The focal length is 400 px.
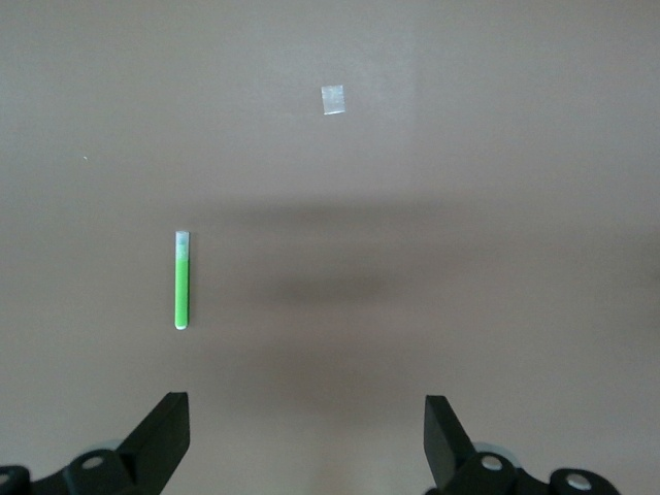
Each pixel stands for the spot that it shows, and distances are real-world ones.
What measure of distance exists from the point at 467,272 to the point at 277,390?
30.4cm

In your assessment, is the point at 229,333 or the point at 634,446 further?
the point at 634,446

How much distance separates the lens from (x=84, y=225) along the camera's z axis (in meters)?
0.498

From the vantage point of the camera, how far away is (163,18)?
0.430 metres

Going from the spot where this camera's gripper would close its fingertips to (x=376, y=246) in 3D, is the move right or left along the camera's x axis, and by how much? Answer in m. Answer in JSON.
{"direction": "right", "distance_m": 0.065}

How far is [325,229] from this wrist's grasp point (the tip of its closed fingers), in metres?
0.341

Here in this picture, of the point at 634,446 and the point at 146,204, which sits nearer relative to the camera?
the point at 146,204

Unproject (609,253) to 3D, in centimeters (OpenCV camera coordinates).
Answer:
(34.5, 0.1, 49.4)

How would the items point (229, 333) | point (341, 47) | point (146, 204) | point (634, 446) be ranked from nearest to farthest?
1. point (341, 47)
2. point (146, 204)
3. point (229, 333)
4. point (634, 446)

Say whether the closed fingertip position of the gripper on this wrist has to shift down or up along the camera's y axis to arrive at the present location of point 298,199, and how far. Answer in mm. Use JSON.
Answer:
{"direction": "up", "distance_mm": 126}

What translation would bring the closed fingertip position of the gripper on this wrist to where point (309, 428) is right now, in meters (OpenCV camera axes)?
(-0.023, 0.193, 0.412)

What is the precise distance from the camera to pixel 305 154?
1.536 feet

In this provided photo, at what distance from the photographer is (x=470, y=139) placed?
46.0 cm

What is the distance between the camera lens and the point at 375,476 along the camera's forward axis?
59.9cm

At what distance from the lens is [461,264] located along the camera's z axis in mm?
502

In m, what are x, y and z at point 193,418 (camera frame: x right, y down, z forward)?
(-0.203, 0.241, 0.576)

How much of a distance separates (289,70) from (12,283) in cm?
45.3

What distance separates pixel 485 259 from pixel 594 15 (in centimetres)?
28.5

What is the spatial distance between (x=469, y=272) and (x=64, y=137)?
1.699ft

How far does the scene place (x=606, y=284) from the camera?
1.659 feet

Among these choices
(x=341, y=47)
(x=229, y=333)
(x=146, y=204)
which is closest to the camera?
(x=341, y=47)

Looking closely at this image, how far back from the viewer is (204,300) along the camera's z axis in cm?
52.3

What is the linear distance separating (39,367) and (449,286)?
1.891ft

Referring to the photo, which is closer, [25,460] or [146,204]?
[146,204]

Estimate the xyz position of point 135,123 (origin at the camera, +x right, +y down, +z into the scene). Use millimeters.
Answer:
(-230, -150, 462)

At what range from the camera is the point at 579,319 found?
0.520 meters

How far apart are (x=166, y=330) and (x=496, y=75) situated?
0.514 metres
